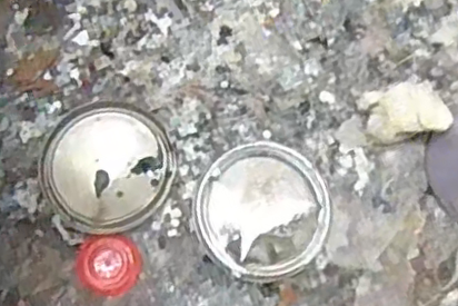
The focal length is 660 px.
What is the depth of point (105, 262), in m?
0.460
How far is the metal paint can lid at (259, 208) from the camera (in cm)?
48.2
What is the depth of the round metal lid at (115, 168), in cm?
49.4
